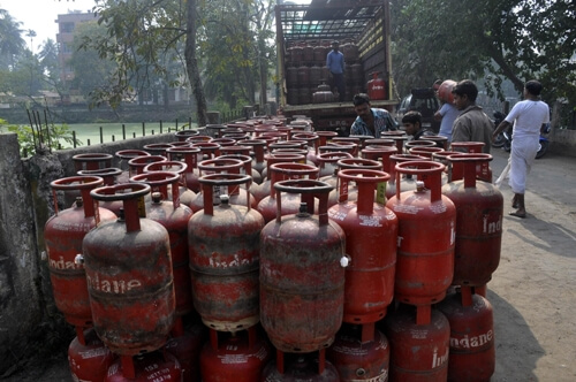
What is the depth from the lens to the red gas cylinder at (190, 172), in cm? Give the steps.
Opposite edges: (195, 147), (195, 192)
True size across the line of sight ≈ 37.5 cm
Apparent size = 192 − 147 = 45 px
Focal length ≈ 450 px
Depth = focal length × true size / apparent size = 450 × 37.5 / 45 = 375.0 cm
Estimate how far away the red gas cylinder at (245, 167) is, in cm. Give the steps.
Opposite edges: (223, 152), (261, 180)
True size across the line of sight ≈ 38.2 cm
Apparent size = √((261 − 223)² + (180 − 152)²) = 47 px
Depth = focal length × true size / apparent size = 450 × 38.2 / 47 = 365.7 cm
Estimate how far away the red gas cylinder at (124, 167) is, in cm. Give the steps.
Opposite edges: (114, 154), (150, 154)
True size across the line of sight ≈ 31.3 cm
Apparent size = 150 − 114 = 36 px
Depth = focal length × true size / apparent size = 450 × 31.3 / 36 = 391.2 cm
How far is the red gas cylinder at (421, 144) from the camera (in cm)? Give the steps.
Opposite edges: (405, 147), (435, 142)
True size across the line of sight ≈ 29.5 cm
Apparent size = √((435 − 405)² + (147 − 142)²) = 30 px
Depth = focal length × true size / apparent size = 450 × 29.5 / 30 = 442.5 cm
